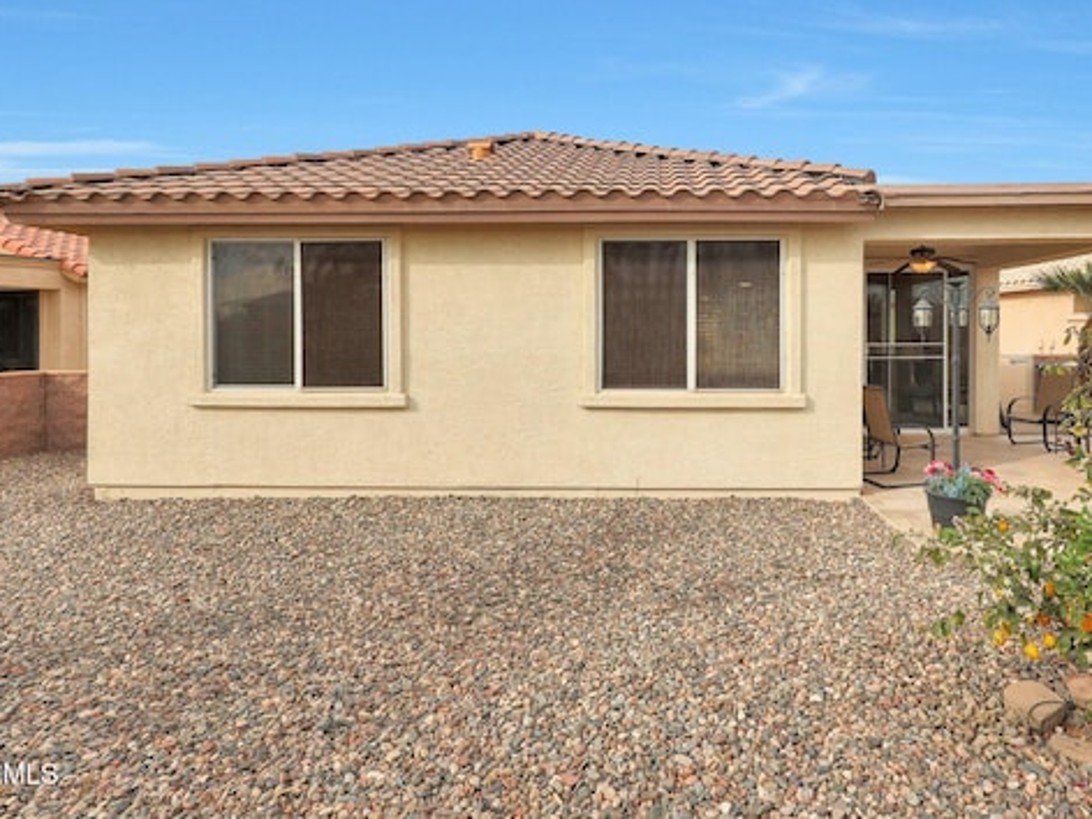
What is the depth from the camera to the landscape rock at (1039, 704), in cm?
332.8
